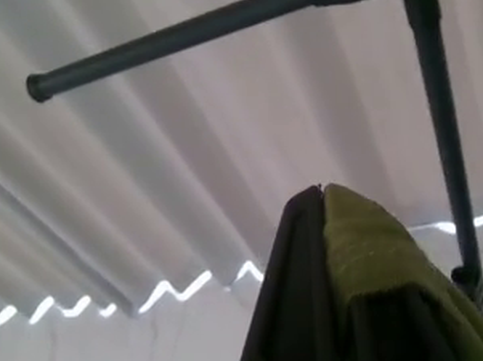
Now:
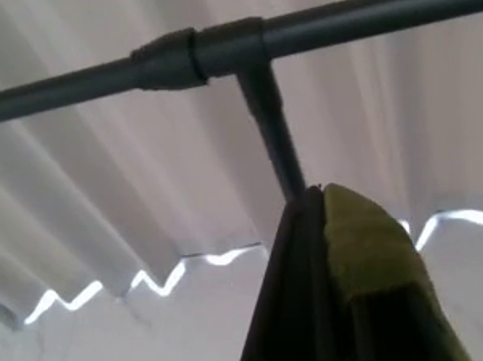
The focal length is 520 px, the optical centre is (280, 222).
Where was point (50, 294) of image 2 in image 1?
[164, 284]
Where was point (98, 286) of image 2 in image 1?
[208, 276]
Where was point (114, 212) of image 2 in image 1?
[226, 201]
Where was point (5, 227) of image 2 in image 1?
[128, 215]
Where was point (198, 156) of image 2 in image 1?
[307, 143]
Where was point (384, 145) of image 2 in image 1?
out of view
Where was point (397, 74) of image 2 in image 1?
out of view
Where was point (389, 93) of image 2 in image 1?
out of view
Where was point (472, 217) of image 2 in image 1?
out of view
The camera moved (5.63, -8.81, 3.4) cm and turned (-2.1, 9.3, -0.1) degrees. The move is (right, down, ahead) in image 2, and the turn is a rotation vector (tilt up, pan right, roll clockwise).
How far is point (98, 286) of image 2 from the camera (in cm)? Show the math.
Match in image 1: (208, 276)
Lens distortion: small
Without the rotation = (208, 276) rotated by (2.1, -9.3, 0.1) degrees = (119, 258)
Parallax in y = 258 - 286 = -28 px
Pixels from centre = 258 - 222 = 36 px
Depth = (focal length * move down - pixels from centre * move ahead) / parallax = (520 * (-8.81) - 36 * 3.4) / (-28) = (-4581.2 - 122.4) / (-28) = -4703.6 / (-28) = 168.0 cm
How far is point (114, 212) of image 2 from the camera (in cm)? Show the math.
Match in image 1: (226, 201)
Lens distortion: small
Without the rotation = (226, 201) rotated by (2.1, -9.3, 0.1) degrees = (138, 181)
Parallax in y = 181 - 212 = -31 px
Pixels from centre = 181 - 222 = -41 px
Depth = (focal length * move down - pixels from centre * move ahead) / parallax = (520 * (-8.81) - (-41) * 3.4) / (-31) = (-4581.2 - (-139.4)) / (-31) = -4441.8 / (-31) = 143.3 cm
